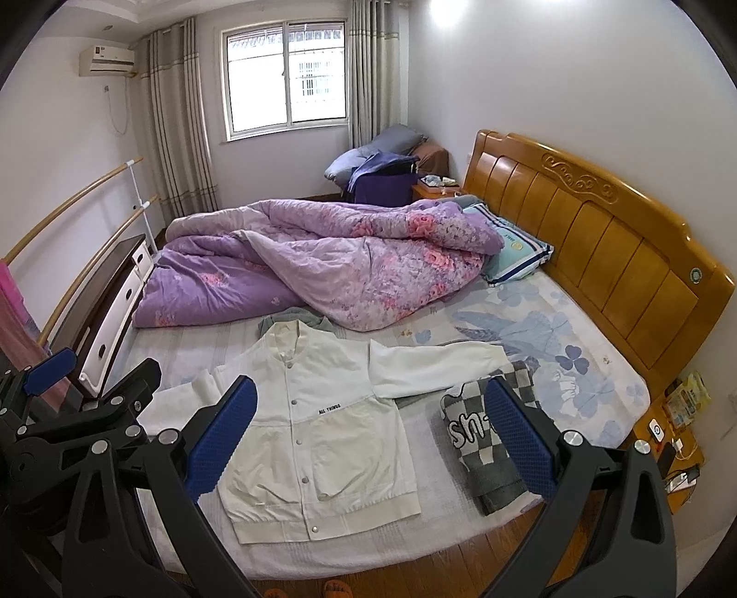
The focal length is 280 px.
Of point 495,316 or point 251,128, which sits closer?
point 495,316

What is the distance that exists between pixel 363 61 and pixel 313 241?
2487 millimetres

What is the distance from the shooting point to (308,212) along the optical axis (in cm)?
134.4

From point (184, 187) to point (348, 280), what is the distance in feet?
9.17

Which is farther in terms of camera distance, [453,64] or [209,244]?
[453,64]

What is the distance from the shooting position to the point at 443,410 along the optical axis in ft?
2.19

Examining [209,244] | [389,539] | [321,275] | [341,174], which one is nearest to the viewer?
[389,539]

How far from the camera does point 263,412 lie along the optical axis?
709mm

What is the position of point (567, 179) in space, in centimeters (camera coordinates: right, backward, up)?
(93.7, -100.2, 56.8)

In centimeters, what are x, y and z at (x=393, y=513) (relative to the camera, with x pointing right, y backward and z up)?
(5.9, -51.4, -49.2)

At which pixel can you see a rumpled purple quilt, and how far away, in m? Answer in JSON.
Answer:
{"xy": [313, 272], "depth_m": 1.012}

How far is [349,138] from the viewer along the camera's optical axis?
2.81m

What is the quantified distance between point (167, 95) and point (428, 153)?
109.92 inches

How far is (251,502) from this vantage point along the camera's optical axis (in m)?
0.50

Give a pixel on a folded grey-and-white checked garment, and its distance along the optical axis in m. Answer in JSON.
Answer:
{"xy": [488, 442], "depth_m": 0.559}

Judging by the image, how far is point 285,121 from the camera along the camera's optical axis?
264.6 cm

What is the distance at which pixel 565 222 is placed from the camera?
1046 mm

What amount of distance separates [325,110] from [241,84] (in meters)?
1.04

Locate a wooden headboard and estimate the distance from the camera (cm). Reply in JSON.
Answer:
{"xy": [599, 249], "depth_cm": 88.0}

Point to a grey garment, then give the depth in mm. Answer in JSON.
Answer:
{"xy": [295, 320], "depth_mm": 955}

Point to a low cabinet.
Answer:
(106, 295)

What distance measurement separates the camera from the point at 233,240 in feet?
3.88
